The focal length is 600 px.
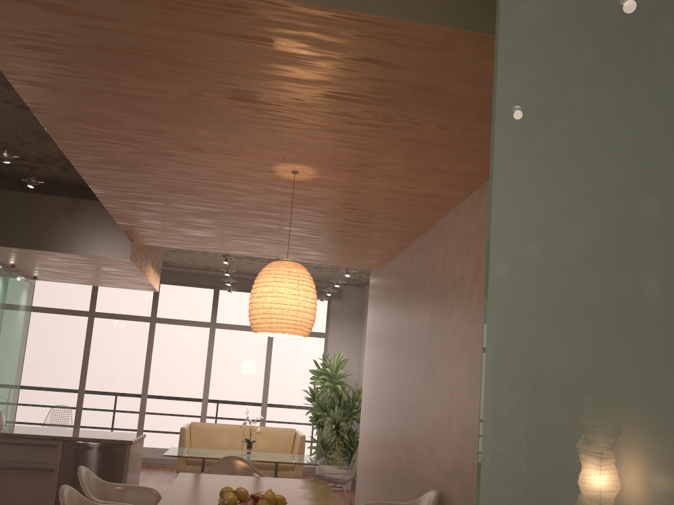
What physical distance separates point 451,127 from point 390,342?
2.94 metres

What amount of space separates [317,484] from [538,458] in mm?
3357

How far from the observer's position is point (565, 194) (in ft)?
3.27

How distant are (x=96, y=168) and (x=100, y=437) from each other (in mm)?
2486

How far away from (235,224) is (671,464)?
4452mm

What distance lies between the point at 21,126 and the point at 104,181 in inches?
51.0

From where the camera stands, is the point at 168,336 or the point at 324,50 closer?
the point at 324,50

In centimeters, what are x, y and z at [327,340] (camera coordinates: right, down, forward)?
(-17, 158, 1062)

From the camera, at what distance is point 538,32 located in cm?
105

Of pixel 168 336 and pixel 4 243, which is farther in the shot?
pixel 168 336

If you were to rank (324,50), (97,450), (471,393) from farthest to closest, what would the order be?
1. (97,450)
2. (471,393)
3. (324,50)

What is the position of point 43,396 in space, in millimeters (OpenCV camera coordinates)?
(-4865, 2376, 9665)

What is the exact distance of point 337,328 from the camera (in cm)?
1071

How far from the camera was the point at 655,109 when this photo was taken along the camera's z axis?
1061 millimetres

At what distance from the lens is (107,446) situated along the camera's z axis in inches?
196

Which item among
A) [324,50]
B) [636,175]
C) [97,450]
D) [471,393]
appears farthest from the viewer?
[97,450]

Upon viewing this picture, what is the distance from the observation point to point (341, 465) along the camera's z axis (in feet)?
30.7

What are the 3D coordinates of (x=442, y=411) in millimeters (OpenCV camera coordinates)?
(715, 1073, 3939)

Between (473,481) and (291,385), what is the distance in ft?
24.0

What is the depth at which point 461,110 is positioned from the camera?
2.86 m

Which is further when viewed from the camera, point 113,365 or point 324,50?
point 113,365

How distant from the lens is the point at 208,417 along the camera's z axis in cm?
1001

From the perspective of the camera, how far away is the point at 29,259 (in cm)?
649
